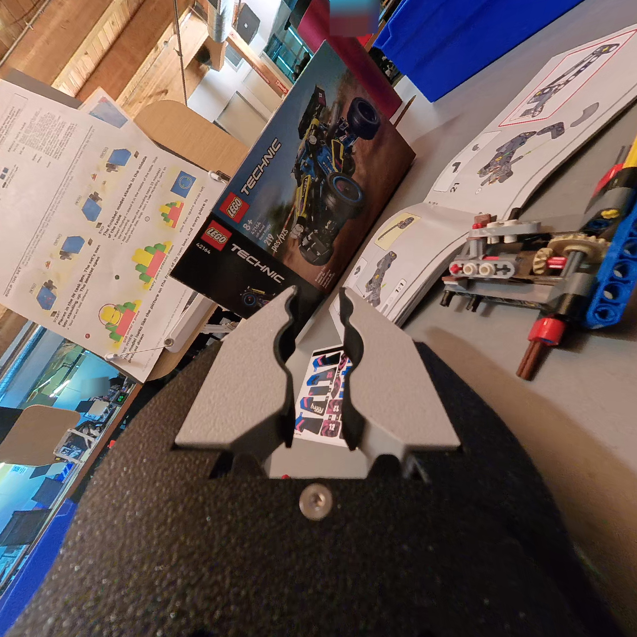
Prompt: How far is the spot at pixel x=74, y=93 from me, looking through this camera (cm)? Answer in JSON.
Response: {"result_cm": 367.0}

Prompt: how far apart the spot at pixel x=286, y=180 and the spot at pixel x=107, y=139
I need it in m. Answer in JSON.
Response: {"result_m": 0.298}

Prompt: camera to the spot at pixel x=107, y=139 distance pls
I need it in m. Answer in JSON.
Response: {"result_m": 0.361}

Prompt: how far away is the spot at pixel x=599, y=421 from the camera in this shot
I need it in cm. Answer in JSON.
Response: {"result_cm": 8.7}

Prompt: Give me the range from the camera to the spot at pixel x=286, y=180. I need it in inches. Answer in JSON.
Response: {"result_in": 10.0}

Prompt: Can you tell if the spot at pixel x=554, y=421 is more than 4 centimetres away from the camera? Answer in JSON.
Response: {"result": true}

